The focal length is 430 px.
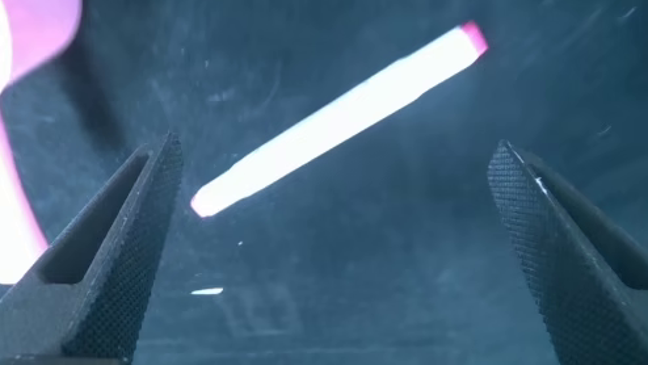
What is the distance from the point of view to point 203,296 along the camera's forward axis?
0.272m

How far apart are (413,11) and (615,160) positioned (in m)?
0.115

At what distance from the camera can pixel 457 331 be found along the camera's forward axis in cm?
27.1

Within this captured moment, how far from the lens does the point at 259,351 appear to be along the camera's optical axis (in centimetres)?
30.1

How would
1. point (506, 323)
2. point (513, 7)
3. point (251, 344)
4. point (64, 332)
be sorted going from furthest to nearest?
1. point (251, 344)
2. point (506, 323)
3. point (513, 7)
4. point (64, 332)

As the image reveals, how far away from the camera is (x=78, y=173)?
223mm

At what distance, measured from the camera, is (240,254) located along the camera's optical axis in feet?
0.813

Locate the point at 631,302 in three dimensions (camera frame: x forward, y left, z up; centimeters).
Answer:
(7.6, -5.3, -2.1)

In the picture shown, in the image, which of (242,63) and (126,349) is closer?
(126,349)

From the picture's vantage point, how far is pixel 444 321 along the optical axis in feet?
0.875

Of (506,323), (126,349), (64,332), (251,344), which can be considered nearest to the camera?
(64,332)

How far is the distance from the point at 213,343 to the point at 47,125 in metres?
0.182

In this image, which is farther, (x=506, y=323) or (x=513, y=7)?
(x=506, y=323)

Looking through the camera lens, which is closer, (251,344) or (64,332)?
(64,332)

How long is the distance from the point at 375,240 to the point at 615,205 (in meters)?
0.116

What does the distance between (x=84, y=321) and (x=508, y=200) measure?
4.08 inches

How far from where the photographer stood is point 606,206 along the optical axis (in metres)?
0.209

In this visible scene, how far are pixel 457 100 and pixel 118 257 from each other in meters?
0.149

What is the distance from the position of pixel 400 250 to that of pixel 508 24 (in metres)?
0.124

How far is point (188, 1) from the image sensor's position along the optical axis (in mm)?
169

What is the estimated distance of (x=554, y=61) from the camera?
0.565 feet

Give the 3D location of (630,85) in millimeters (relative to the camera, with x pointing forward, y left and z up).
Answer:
(175, -123, 39)

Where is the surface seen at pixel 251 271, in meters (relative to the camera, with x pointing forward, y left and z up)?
(0.255, 0.044, -0.053)
